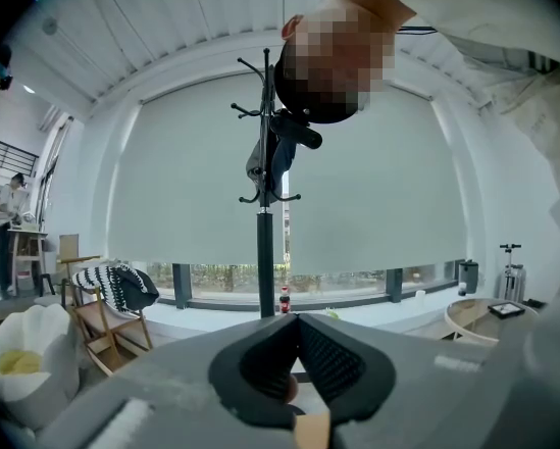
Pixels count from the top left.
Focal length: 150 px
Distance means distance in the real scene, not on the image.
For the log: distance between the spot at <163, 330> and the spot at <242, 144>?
139.8 centimeters.

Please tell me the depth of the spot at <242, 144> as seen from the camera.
107.6 centimeters.

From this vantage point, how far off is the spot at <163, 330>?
74.7 centimeters.

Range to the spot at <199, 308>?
104.5 centimeters.

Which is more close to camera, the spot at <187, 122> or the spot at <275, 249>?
The spot at <275, 249>.

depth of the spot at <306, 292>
112.0 centimeters.

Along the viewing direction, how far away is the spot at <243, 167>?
105.2 centimeters.

